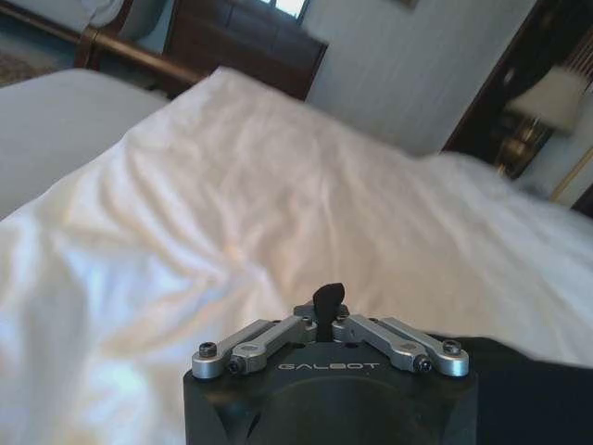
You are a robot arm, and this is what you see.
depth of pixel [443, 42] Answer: 3.27 meters.
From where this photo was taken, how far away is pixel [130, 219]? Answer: 0.46 meters.
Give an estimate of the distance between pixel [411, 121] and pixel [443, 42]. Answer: 0.73 meters.
